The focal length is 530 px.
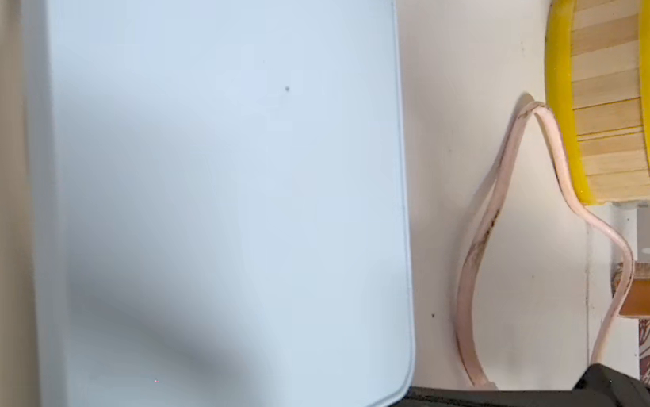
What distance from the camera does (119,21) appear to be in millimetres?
91

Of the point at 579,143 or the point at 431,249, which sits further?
the point at 579,143

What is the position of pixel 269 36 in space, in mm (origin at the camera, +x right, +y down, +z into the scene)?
(-14, -36, 130)

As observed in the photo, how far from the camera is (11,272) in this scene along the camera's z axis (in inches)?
3.07

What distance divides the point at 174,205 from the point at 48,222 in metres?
0.027

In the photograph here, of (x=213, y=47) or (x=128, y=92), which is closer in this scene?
(x=128, y=92)

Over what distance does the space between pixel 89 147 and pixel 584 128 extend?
1.431 feet

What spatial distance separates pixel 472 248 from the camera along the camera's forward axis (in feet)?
1.012

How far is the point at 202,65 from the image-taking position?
10.9 centimetres

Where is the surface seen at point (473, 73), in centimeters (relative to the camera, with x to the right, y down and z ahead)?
(7.5, -6.6, 34.4)

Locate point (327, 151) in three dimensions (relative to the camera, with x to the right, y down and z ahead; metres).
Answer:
(-0.001, -0.012, 0.148)

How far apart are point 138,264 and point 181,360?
20 millimetres

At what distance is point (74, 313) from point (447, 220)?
0.241m

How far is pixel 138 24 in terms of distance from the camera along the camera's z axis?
3.72 inches

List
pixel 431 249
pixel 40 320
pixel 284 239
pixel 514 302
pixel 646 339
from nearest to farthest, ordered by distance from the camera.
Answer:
1. pixel 40 320
2. pixel 284 239
3. pixel 431 249
4. pixel 514 302
5. pixel 646 339

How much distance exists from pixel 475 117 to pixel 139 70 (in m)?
0.273

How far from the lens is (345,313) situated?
5.77 inches

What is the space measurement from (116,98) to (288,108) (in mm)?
53

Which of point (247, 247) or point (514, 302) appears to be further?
point (514, 302)

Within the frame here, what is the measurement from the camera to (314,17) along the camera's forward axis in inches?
5.80

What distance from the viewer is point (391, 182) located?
0.176 metres

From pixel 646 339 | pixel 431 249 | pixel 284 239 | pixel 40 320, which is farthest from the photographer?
pixel 646 339

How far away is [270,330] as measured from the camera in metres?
0.120
